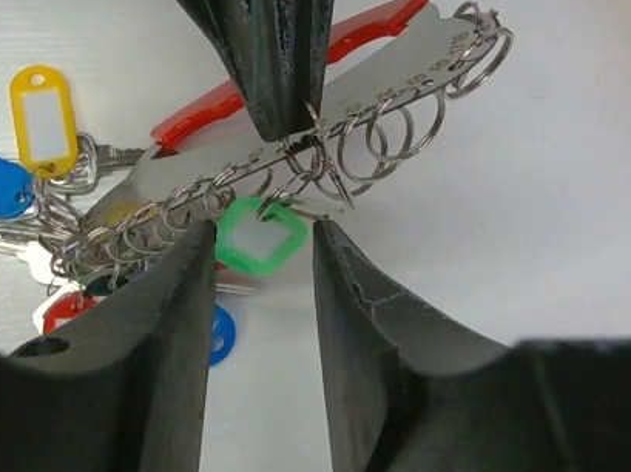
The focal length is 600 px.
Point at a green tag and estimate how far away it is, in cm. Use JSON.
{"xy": [253, 246], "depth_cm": 15.8}
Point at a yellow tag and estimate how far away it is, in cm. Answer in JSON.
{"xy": [37, 90], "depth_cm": 23.7}
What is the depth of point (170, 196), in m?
0.174
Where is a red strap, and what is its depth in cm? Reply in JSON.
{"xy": [360, 33], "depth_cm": 20.0}
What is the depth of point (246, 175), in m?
0.156
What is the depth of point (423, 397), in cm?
4.5
